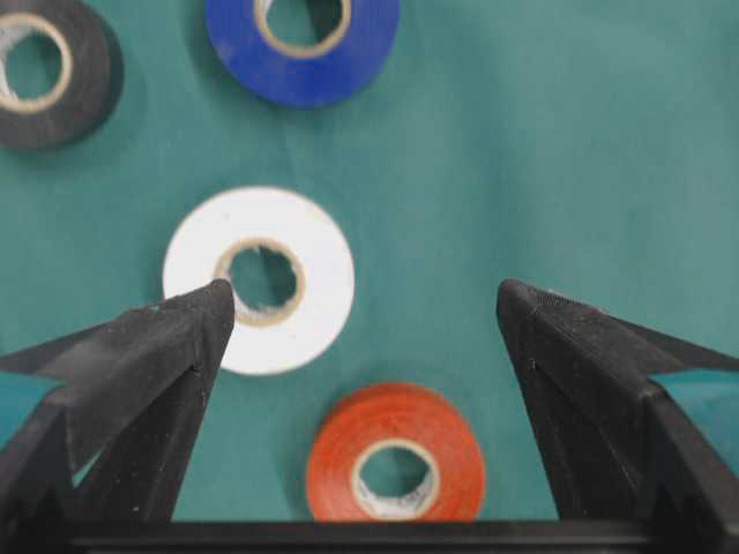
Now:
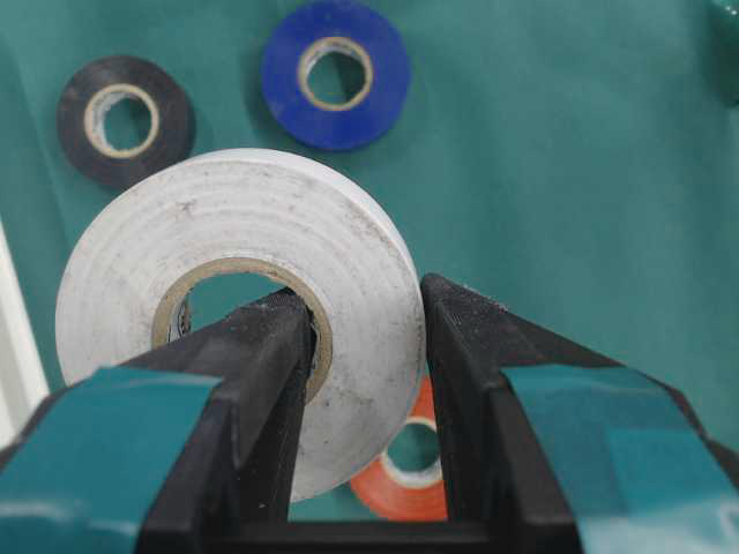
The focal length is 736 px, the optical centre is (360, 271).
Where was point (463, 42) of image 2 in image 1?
out of view
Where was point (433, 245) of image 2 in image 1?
[422, 230]
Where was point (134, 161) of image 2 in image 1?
[41, 116]
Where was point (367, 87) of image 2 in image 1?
[344, 26]
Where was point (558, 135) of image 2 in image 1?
[582, 96]
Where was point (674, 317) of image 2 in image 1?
[712, 325]
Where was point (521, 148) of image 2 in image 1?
[536, 111]
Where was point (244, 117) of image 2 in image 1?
[185, 61]
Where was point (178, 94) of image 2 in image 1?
[97, 29]
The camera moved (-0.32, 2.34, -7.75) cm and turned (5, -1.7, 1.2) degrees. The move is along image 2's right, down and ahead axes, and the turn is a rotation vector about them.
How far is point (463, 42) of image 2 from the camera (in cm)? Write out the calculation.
Match in image 1: out of view, so can't triangulate
Depth ≈ 39.0 cm
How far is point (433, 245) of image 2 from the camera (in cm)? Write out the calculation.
Match in image 1: (422, 230)
Lens distortion: small
Without the rotation = (422, 230) rotated by (-5, 1.7, -1.2) degrees = (444, 293)
Parallax in y = 293 − 245 = 48 px
Pixels from centre = 293 − 271 = 22 px
Depth = (focal length × move down − pixels from centre × move ahead) ÷ parallax = (736 × 2.34 − 22 × (-7.75)) ÷ 48 = (1722.24 − (-170.5)) ÷ 48 = 1892.74 ÷ 48 = 39.4 cm
